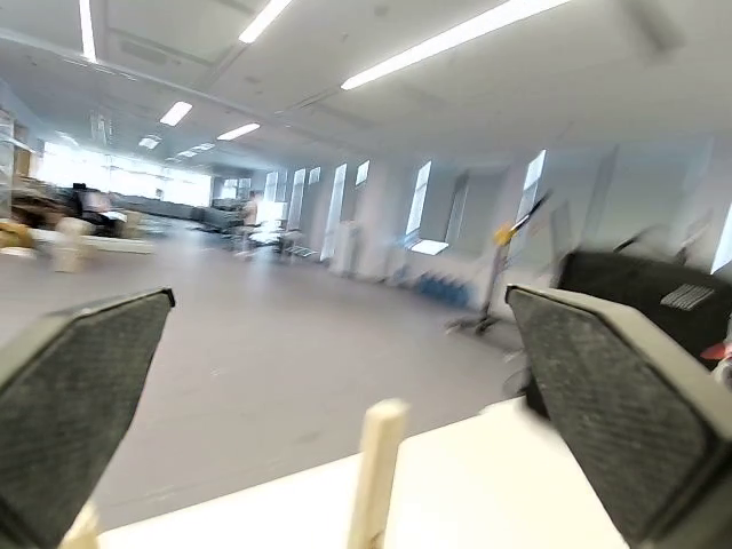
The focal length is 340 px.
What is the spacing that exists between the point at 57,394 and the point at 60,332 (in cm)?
1.0

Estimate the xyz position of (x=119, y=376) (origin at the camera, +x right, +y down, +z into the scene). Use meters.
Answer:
(-0.053, 0.019, 0.075)

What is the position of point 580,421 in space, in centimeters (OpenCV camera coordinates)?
(4.3, 2.6, 6.9)

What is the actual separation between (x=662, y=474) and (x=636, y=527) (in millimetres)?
13

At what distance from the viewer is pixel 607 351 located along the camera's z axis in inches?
2.40

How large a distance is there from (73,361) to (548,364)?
0.094m

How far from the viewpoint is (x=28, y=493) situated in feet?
0.165

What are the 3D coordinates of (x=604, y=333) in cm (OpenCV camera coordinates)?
(4.3, 0.8, 6.2)

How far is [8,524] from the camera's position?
0.154 feet

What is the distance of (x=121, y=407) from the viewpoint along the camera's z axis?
0.248 ft

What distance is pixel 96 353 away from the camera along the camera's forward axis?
6.7 cm

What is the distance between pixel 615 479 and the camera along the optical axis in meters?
0.061

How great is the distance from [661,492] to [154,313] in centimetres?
10.7

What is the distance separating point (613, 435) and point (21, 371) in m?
0.096

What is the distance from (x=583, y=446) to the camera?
0.226 ft

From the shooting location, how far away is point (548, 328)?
0.253 feet

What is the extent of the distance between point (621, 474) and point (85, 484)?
0.096 m

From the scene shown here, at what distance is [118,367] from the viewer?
0.074 meters
